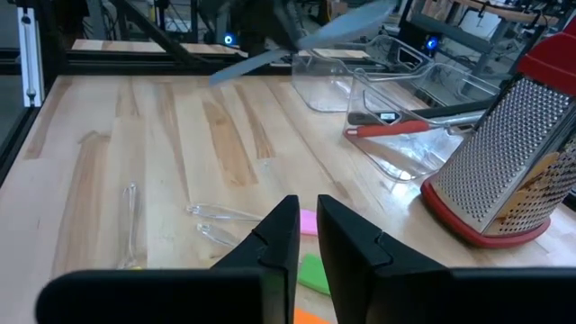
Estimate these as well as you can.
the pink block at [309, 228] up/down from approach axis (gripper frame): down: 13.0 centimeters
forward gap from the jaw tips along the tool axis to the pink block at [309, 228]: 18.5 centimeters
